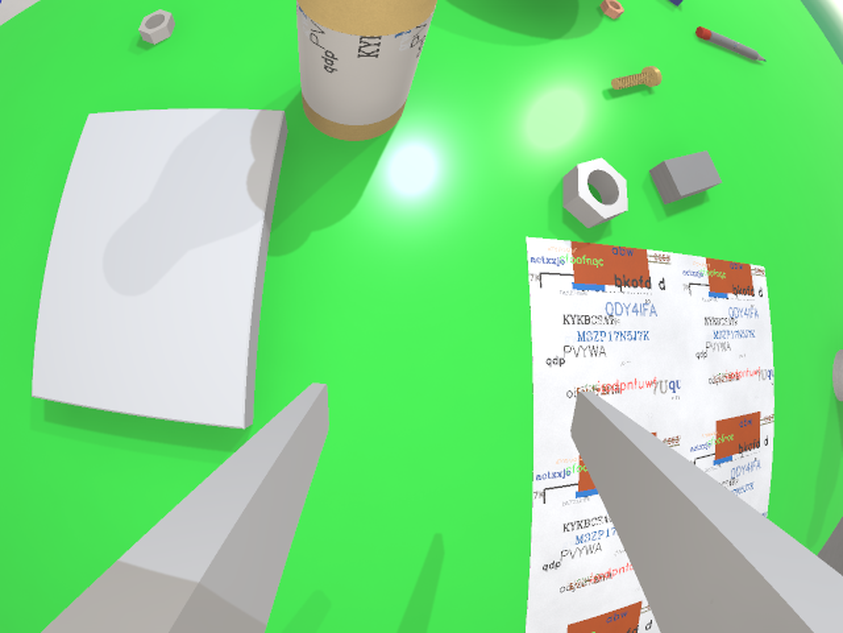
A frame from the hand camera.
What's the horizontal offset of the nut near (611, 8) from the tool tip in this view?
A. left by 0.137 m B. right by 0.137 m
B

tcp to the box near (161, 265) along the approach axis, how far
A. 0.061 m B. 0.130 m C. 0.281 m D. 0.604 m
A

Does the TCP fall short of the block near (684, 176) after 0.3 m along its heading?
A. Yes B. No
B

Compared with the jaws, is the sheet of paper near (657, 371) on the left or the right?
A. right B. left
A

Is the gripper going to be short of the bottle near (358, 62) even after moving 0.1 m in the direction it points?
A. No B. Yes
A

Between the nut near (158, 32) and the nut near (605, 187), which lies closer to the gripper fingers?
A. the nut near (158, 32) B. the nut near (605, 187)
B

